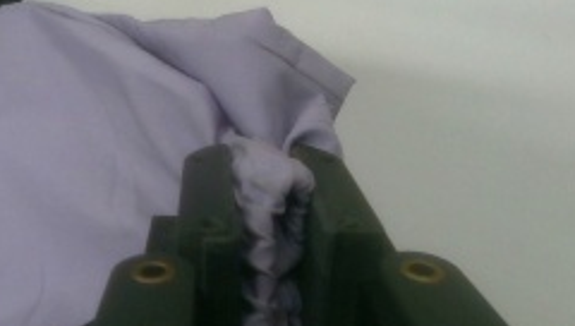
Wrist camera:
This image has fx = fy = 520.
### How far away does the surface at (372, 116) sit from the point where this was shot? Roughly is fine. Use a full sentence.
Looking through the camera, the surface at (372, 116) is about 27 cm away.

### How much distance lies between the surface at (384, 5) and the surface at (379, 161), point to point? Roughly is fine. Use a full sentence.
The segment joining the surface at (384, 5) and the surface at (379, 161) has a length of 10 cm.

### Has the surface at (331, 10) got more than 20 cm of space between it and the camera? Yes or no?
yes

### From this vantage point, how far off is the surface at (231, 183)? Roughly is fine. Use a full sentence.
In this image, the depth of the surface at (231, 183) is roughly 9 cm.

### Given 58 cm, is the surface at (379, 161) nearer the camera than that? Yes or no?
yes

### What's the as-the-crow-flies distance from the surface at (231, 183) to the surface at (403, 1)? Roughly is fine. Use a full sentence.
The distance from the surface at (231, 183) to the surface at (403, 1) is 24 cm.

